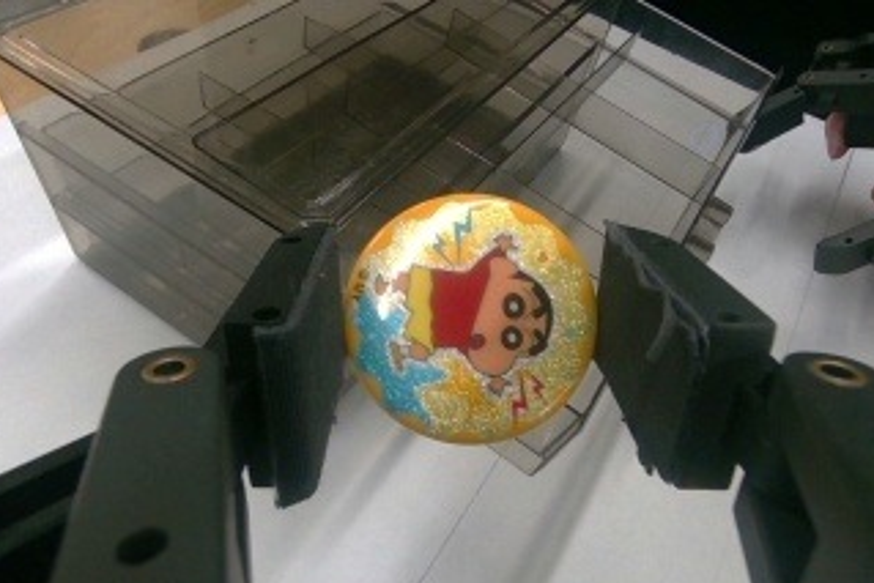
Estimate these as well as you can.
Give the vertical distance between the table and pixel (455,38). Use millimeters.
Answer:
Its height is 50 mm.
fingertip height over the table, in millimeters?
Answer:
The tips are 133 mm up.
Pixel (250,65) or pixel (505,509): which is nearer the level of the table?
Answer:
It's pixel (505,509).
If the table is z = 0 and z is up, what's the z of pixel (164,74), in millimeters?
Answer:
Its height is 66 mm.
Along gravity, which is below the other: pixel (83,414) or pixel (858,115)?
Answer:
Pixel (83,414) is lower.
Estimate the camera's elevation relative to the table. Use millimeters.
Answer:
The camera is at 215 mm.
